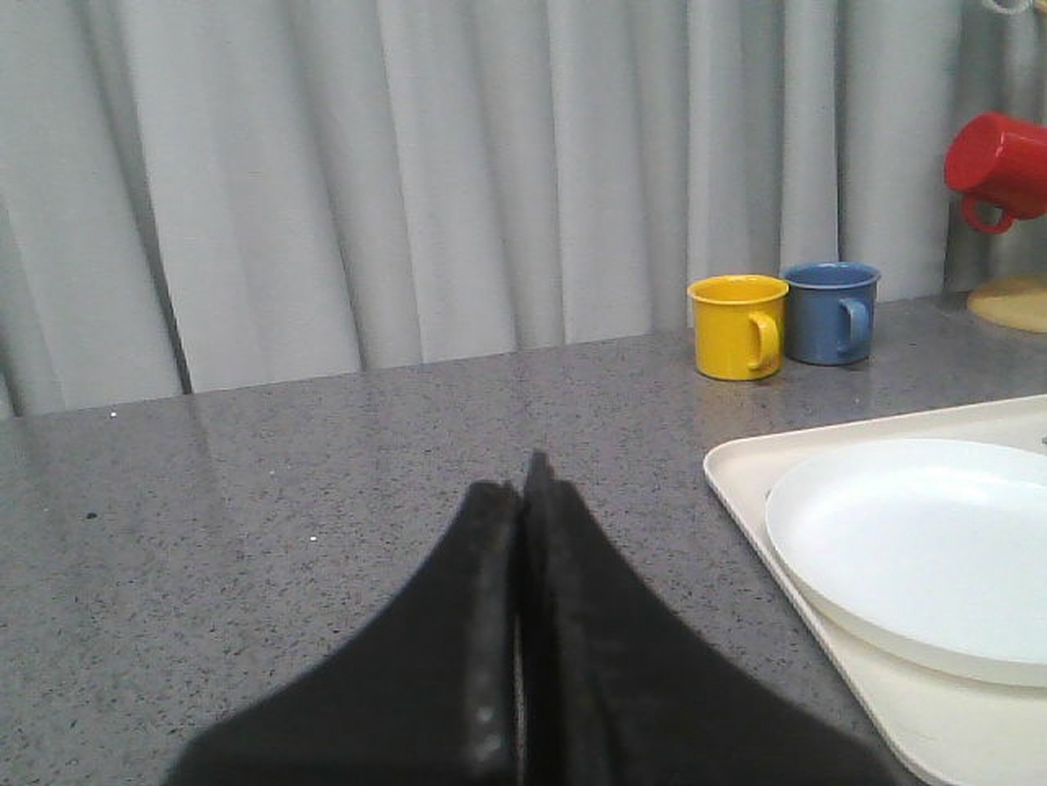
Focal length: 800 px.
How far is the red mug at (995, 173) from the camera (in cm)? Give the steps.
Actual size ≈ 10.3 cm
Endpoints: (995, 113), (995, 233)
Size in the image = 233 − 113 = 120 px
Distance from the camera = focal length × actual size ÷ size in the image = 800 × 10.3 ÷ 120 = 68.7 cm
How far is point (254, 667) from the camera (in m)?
0.382
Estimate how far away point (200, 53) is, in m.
0.646
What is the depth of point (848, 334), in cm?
64.4
